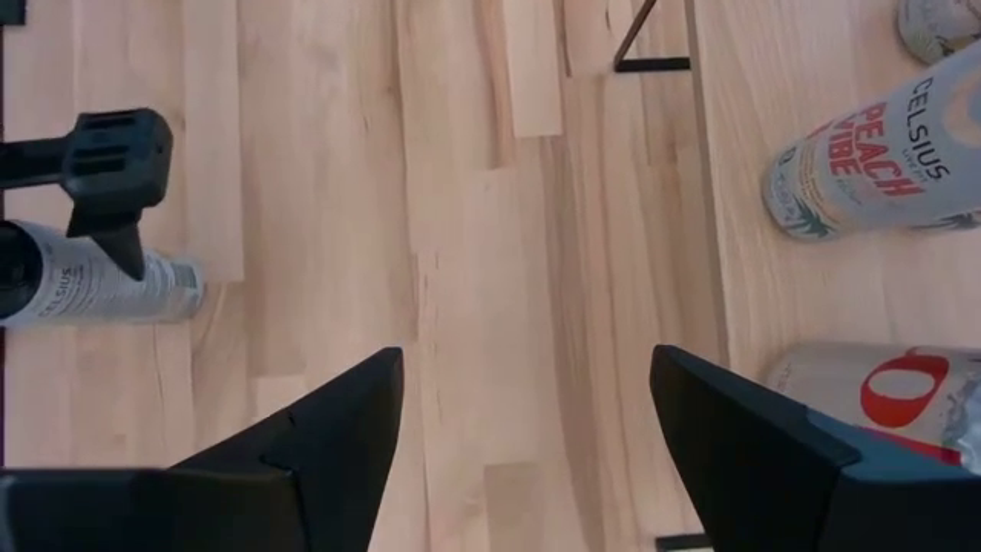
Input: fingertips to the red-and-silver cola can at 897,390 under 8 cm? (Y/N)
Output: N
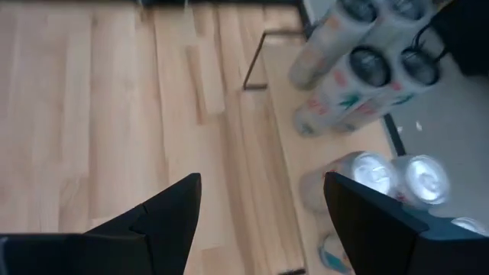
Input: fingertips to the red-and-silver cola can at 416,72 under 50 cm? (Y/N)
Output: Y
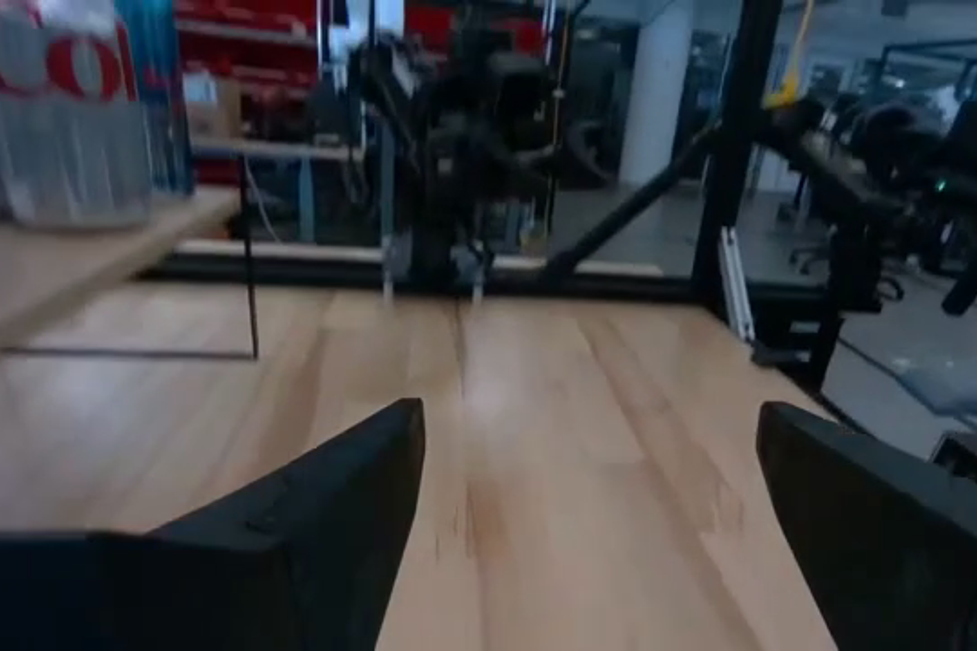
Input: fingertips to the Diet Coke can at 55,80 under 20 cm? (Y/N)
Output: N
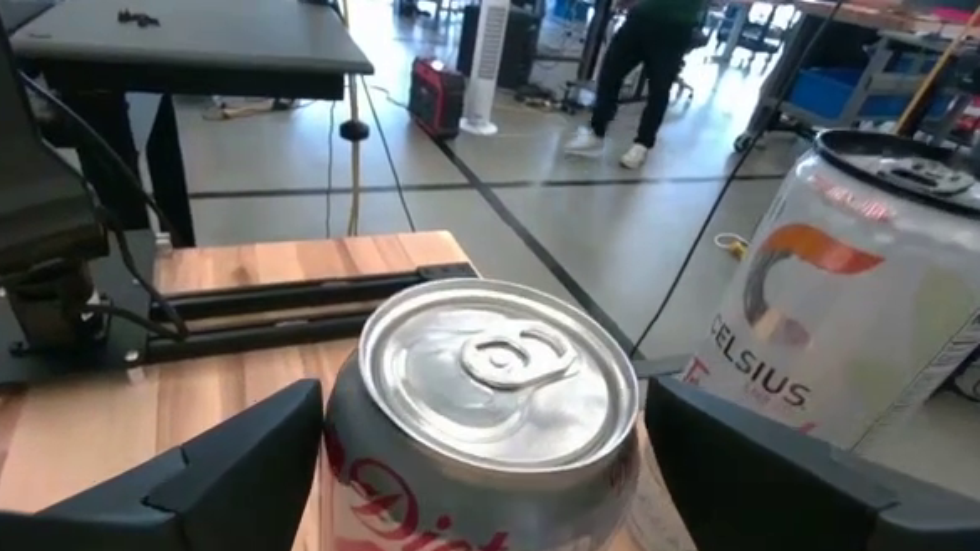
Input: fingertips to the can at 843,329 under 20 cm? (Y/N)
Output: Y
